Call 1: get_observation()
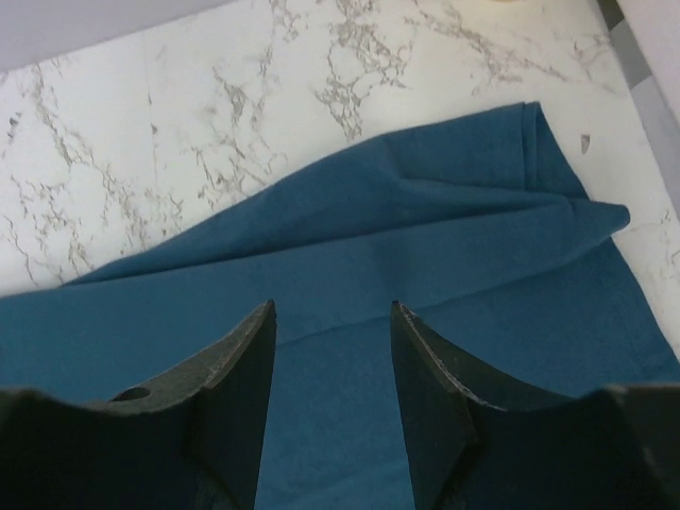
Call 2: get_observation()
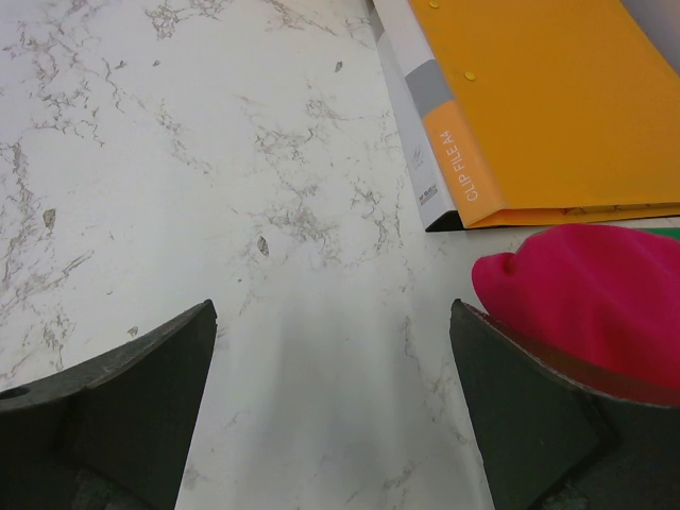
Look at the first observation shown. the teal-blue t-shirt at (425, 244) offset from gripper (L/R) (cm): 5.7 to the right
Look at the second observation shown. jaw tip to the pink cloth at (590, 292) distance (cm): 8.2
